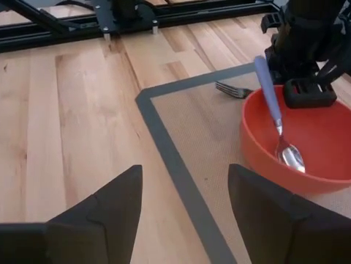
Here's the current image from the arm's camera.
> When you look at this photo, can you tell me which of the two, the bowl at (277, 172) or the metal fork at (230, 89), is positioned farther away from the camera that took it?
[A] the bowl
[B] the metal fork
B
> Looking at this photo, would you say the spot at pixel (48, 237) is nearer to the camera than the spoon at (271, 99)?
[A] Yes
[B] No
A
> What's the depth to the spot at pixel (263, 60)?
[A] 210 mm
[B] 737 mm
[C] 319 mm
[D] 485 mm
C
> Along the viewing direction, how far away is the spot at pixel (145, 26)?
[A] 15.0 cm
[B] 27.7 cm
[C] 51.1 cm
C
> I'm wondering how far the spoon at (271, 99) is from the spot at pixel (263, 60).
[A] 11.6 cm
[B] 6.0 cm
B
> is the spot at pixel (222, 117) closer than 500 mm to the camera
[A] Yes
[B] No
A
